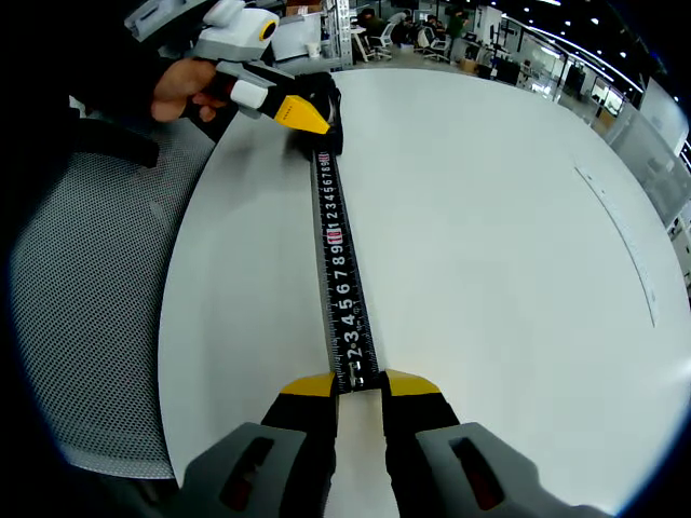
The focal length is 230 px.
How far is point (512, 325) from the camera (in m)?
0.13
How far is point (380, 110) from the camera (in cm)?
27.9
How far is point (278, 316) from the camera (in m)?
0.15
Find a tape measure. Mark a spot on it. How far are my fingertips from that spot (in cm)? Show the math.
Where the fingertips would meet: pixel (360, 370), depth ≈ 12.5 cm
Tape measure: pixel (351, 345), depth ≈ 12.1 cm
Ahead = object depth - fingertip depth = 12.1 - 12.5 = -0.4 cm
Right of the fingertips ≈ -0.5 cm
Down from the fingertips ≈ -1.8 cm
Distance = sqrt(ahead^2 + right^2 + down^2) = sqrt((-0.4)^2 + (-0.5)^2 + (-1.8)^2) = 1.9 cm
